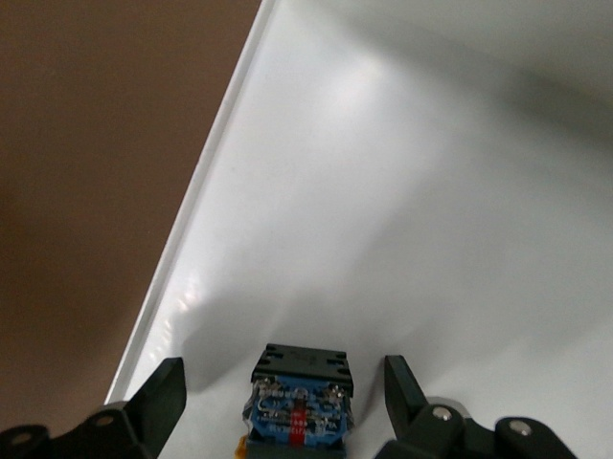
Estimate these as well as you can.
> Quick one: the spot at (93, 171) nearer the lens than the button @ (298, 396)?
no
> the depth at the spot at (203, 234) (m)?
0.154 metres from the camera.
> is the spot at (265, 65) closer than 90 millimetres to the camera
no
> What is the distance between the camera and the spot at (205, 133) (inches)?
Its depth is about 11.3 inches.
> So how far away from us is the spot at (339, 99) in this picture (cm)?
Roughly 14.7 centimetres from the viewpoint.
